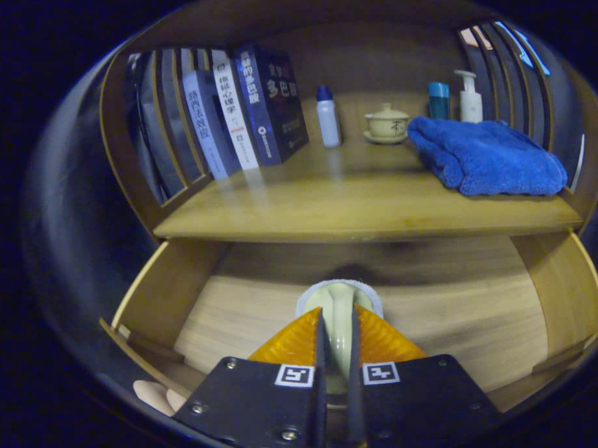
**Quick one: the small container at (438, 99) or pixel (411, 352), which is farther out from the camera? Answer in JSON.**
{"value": "small container at (438, 99)"}

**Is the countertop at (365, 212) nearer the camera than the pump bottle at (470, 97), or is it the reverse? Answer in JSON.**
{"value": "countertop"}

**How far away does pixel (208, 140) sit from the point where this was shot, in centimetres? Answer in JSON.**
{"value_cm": 31.3}

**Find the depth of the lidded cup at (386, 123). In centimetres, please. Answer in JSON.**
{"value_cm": 29.0}

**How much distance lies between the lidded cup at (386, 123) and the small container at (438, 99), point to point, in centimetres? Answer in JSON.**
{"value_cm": 11.9}

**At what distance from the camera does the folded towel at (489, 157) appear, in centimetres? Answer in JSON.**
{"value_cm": 12.2}

